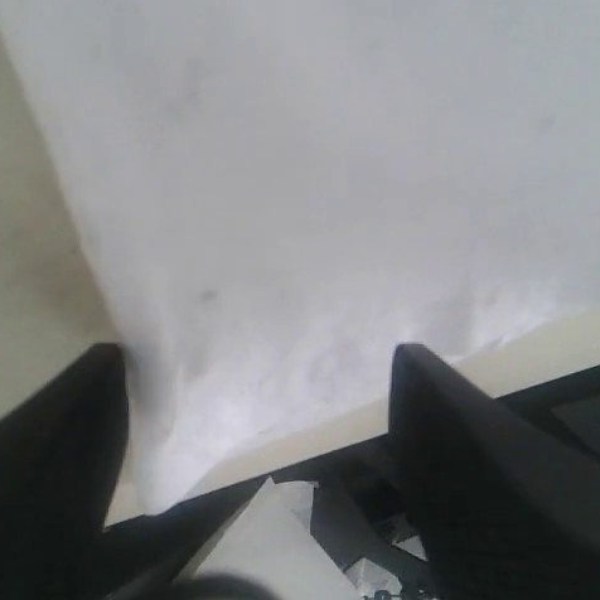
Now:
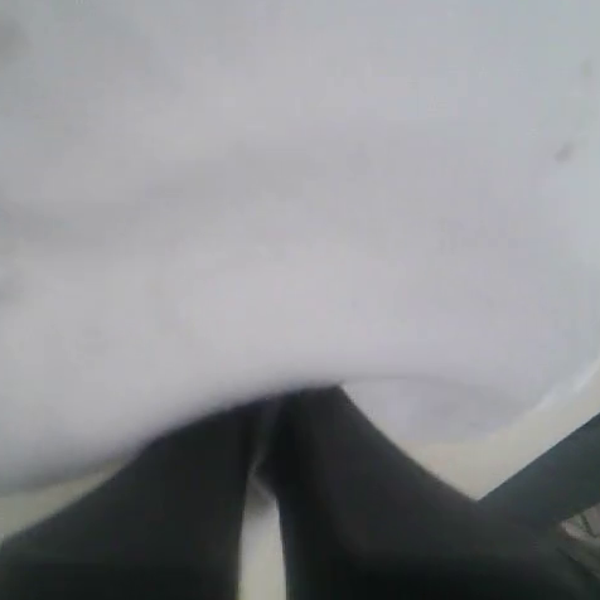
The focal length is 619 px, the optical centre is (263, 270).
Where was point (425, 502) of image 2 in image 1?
on the gripper
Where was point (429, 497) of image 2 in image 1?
on the gripper
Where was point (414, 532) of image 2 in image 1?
on the gripper
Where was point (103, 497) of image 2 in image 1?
on the gripper
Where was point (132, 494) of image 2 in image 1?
on the gripper
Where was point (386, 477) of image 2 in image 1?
on the gripper
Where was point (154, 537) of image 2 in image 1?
on the gripper
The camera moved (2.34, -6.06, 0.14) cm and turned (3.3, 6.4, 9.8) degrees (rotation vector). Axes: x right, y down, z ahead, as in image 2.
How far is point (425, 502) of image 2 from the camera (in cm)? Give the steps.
In image 1: it moves with the camera, so can't triangulate
Estimated depth ~ 7.3 cm
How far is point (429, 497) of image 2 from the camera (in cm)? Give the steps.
In image 1: it moves with the camera, so can't triangulate
Estimated depth ~ 7.4 cm
